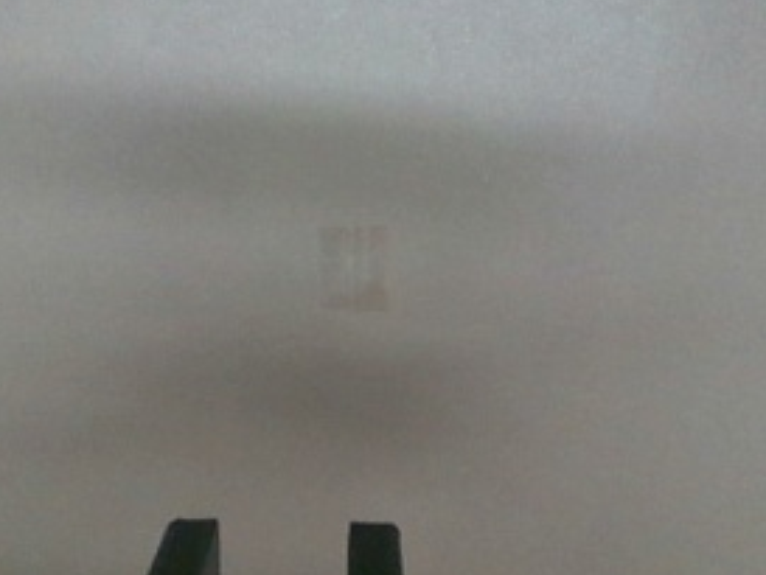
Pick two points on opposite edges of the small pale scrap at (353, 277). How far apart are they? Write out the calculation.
Physical size ~ 2.9 cm
Edge pixels: (353, 225), (353, 309)
Size in the image = 309 - 225 = 84 px
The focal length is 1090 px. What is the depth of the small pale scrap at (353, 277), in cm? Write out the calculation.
Distance from the camera = focal length * physical size / size in the image = 1090 * 2.9 / 84 = 37.6 cm
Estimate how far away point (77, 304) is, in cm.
37.1
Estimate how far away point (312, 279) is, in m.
0.369
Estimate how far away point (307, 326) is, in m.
0.372
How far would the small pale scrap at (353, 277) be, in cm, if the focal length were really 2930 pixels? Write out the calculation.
Distance from the camera = focal length * physical size / size in the image = 2930 * 2.9 / 84 = 101.2 cm
